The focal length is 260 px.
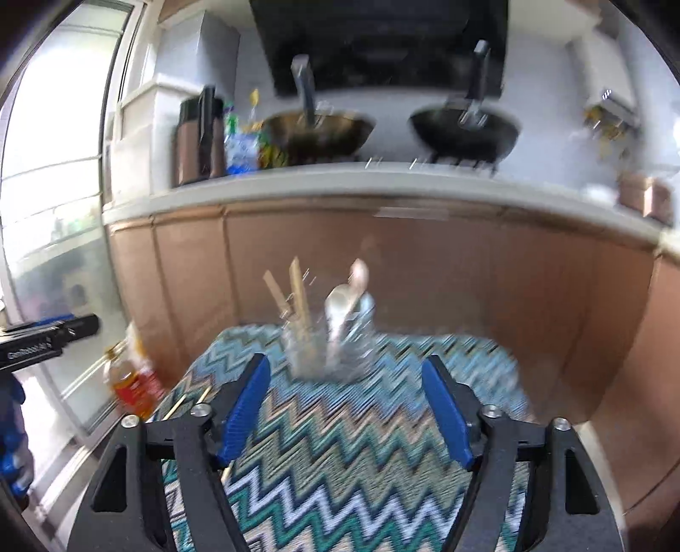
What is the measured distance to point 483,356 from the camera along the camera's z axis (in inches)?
17.08

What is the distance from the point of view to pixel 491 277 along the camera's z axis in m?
0.458

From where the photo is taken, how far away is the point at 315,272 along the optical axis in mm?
519

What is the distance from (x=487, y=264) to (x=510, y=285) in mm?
74

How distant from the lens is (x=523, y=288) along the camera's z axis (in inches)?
17.83

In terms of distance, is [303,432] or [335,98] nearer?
[303,432]

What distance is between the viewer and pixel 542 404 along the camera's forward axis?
0.557m

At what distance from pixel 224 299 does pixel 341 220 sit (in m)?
0.347

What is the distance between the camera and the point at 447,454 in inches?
10.71

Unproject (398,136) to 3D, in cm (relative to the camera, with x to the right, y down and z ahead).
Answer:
(19.9, -58.8, 87.5)

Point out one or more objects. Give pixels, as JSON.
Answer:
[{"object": "clear holder", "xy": [327, 352]}]

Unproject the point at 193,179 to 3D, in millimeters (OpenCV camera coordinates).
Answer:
(-379, -273, 530)

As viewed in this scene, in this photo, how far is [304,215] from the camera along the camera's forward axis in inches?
18.68

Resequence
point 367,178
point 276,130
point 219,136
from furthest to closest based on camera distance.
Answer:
point 276,130
point 219,136
point 367,178

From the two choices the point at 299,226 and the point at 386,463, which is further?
the point at 299,226

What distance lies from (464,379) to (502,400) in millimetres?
78

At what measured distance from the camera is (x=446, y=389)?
0.090 metres

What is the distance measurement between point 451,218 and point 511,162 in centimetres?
72.8
